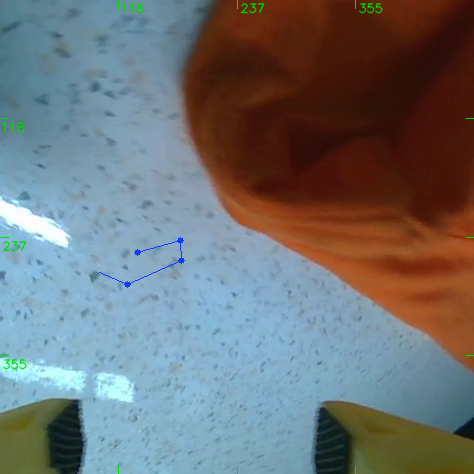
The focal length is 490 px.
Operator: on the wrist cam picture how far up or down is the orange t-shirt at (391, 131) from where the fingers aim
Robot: up by 3.8 cm
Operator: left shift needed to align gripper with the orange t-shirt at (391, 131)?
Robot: no
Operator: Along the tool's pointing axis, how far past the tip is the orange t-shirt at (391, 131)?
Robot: 7.2 cm
